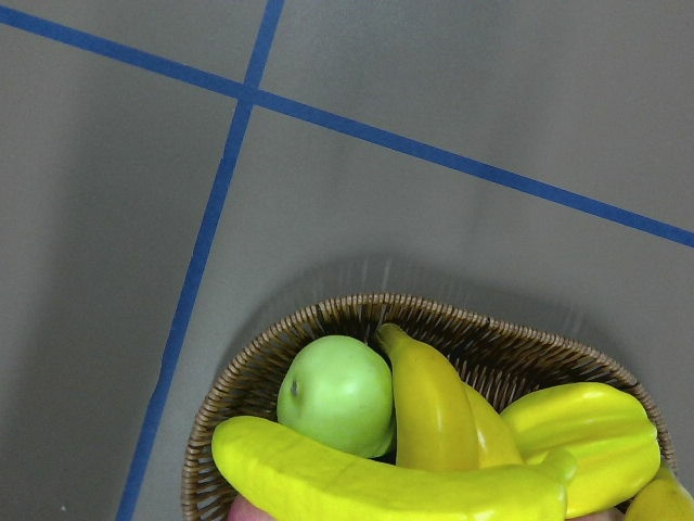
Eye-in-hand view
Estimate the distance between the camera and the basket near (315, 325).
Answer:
30.1 cm.
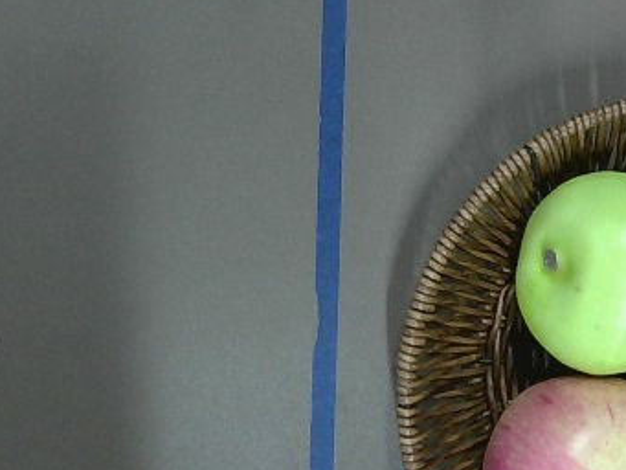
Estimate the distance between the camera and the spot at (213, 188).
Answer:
35.5 cm.
